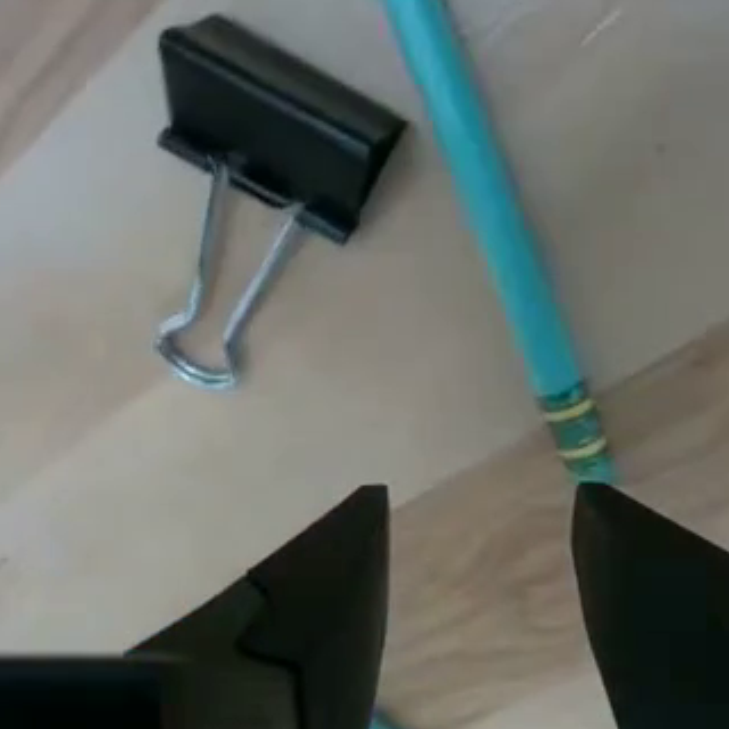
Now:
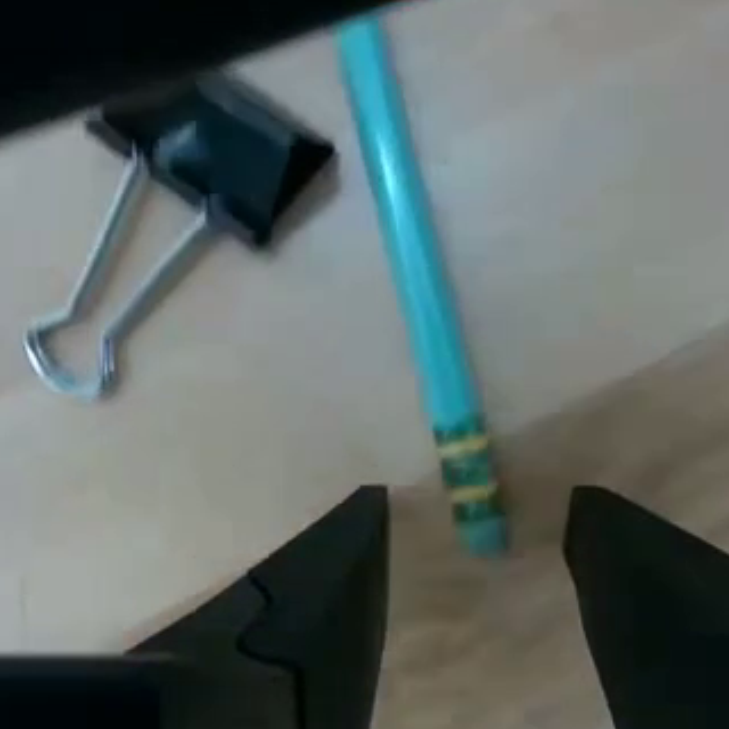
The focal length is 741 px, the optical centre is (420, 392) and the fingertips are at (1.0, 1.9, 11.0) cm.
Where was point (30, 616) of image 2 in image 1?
[206, 577]
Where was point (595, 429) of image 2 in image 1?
[701, 370]
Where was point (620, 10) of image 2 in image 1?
out of view
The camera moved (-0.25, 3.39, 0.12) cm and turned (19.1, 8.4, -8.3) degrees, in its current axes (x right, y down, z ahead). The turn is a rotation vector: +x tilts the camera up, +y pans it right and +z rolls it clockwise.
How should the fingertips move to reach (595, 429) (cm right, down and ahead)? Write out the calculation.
Match in image 1: (701, 370)
Lens distortion: small
With the camera's turn undone = (701, 370) rotated by (-19.1, -8.4, 8.3) degrees = (576, 654)
Disparity in y = 654 − 429 = 225 px
Pixels from centre = 654 − 392 = 262 px
Depth = (focal length × move down − pixels from centre × move ahead) / disparity = (741 × 3.39 − 262 × 0.12) / 225 = (2511.99 − 31.44) / 225 = 2480.55 / 225 = 11.0 cm
Right of the camera = (x − centre x) × depth / focal length = (595 − 420) × 11.0 / 741 = 2.6 cm
Down from the camera = (y − centre y) × depth / focal length = (429 − 392) × 11.0 / 741 = 0.5 cm
From the fingertips = (right, down, depth) − fingertips = (2.6, 0.5, 11.0) − (1.0, 1.9, 11.0) = (1.6, -1.4, 0.0) cm
Between the fingers? maybe
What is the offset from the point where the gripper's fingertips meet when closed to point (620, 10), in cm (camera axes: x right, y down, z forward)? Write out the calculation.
Match in image 1: out of view, so can't triangulate
Estimated depth ≈ 10.9 cm
Right of the camera = (x − centre x) × depth / focal length = (620 − 420) × 10.9 / 741 = 2.9 cm
Down from the camera = (y − centre y) × depth / focal length = (10 − 392) × 10.9 / 741 = -5.6 cm
From the fingertips = (right, down, depth) − fingertips = (2.9, -5.6, 10.9) − (1.0, 1.9, 11.0) = (1.9, -7.5, -0.1) cm
Between the fingers? no
